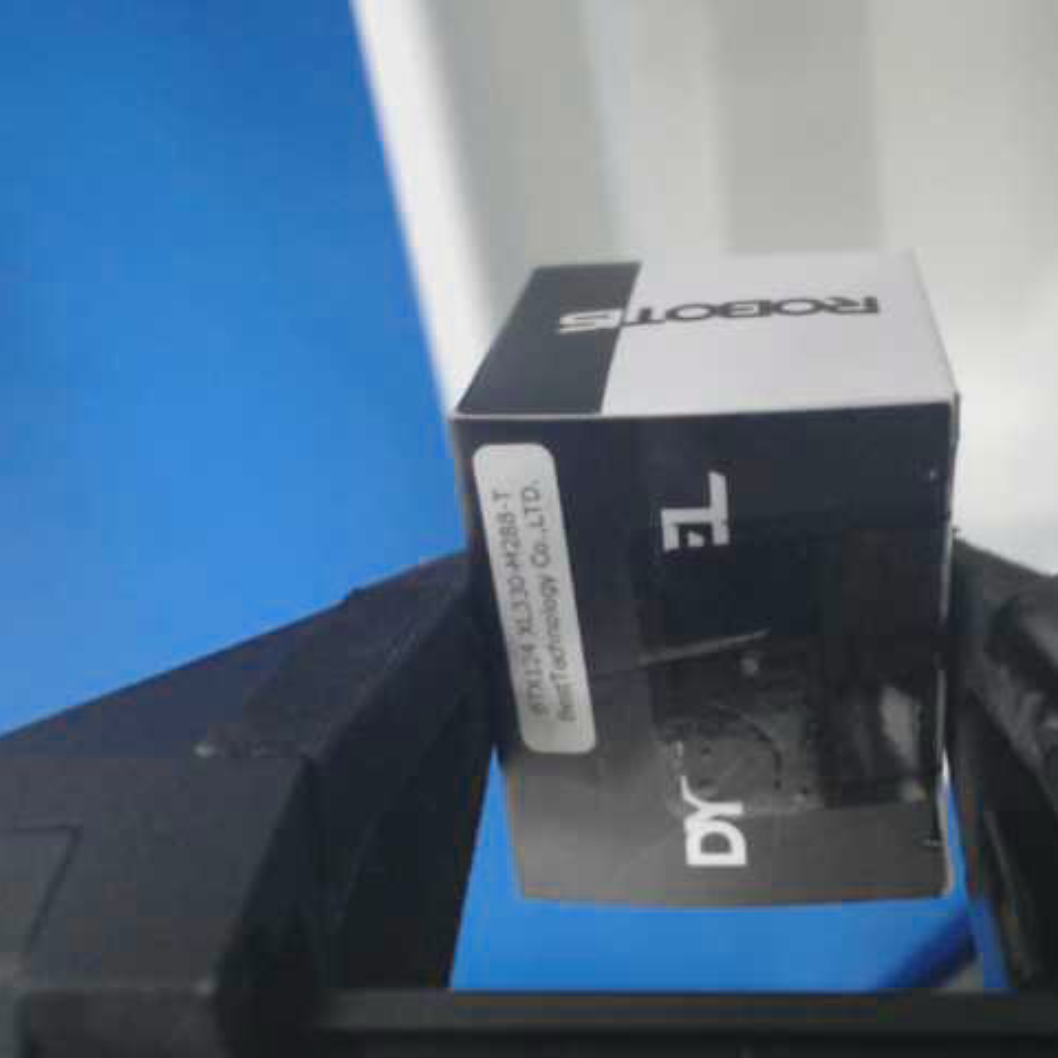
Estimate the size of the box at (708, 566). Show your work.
Real span ≈ 7.0 cm
Edges: (699, 261), (720, 904)
Apparent span = √((720 − 699)² + (904 − 261)²) = 643 px
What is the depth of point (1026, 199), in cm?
22.2
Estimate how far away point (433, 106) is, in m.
0.194
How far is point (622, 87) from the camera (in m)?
0.222
